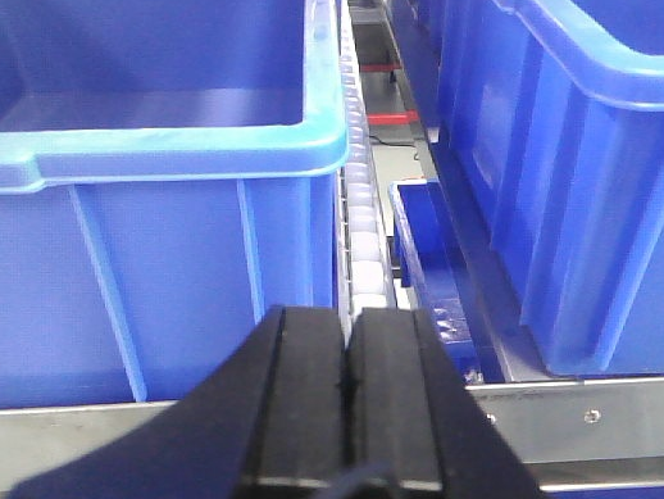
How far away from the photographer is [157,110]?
0.614m

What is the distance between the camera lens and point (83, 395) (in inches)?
13.22

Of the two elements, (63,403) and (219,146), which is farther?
(63,403)

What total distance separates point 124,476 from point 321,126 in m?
0.189

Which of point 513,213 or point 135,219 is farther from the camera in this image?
point 513,213

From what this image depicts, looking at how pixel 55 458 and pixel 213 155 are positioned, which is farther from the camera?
pixel 55 458

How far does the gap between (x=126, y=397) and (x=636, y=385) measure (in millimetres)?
265

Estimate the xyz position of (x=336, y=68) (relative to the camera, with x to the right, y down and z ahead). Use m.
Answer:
(0.002, -0.079, 0.271)

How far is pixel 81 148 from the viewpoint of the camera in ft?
0.756

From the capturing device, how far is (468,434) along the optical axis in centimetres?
8.1

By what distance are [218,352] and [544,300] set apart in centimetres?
16.2

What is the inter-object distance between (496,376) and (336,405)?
27.7 centimetres

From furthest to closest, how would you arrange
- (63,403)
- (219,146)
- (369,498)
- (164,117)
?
(164,117) > (63,403) > (219,146) > (369,498)

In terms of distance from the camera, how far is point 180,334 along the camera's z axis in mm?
307

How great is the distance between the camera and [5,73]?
0.605 metres

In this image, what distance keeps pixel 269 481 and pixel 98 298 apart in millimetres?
238

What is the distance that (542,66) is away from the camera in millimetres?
292

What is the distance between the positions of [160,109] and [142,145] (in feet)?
1.336

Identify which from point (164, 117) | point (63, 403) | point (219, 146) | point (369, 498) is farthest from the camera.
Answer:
point (164, 117)

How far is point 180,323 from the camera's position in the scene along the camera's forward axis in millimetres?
302

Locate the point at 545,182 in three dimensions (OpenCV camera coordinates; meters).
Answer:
(0.103, -0.032, 0.304)

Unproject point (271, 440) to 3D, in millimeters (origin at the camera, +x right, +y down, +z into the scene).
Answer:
(-8, 24, 81)

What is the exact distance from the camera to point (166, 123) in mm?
595
